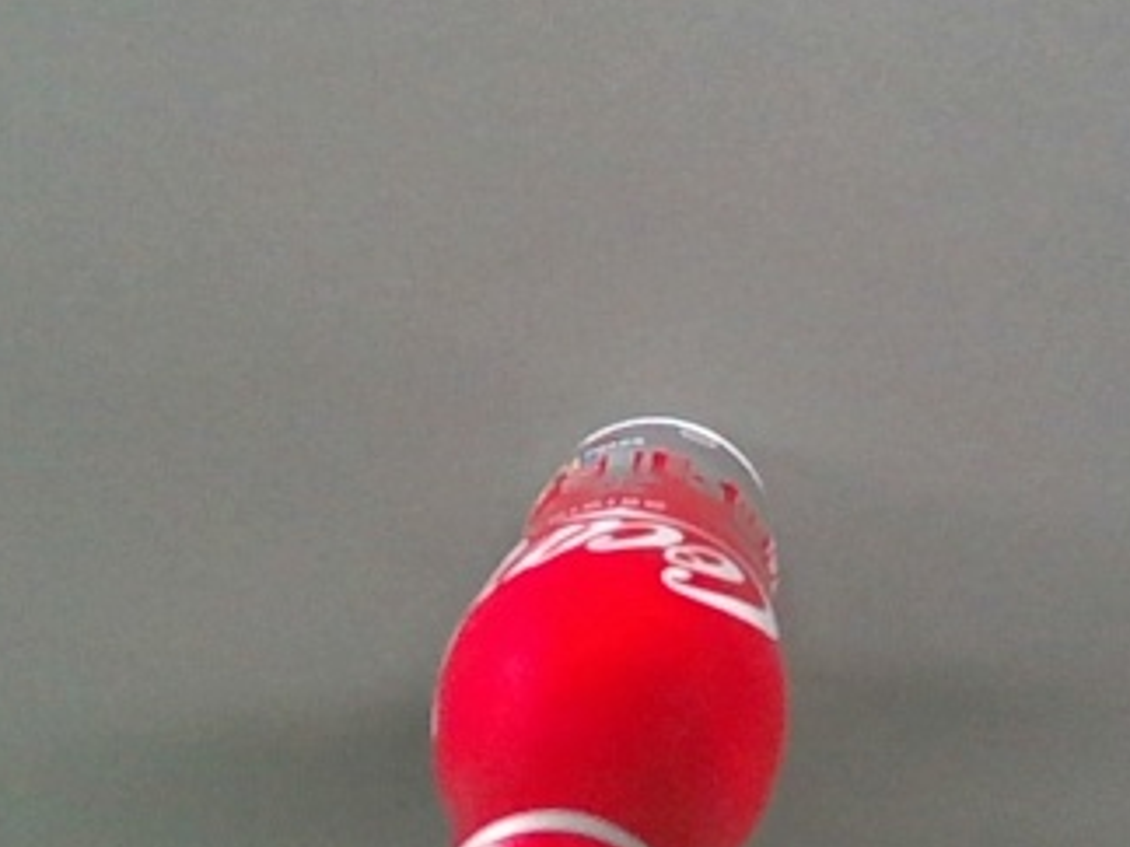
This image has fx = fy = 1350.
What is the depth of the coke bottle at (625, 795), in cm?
16.6
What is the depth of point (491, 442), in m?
0.304
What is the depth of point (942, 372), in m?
0.301
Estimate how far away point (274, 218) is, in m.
0.296
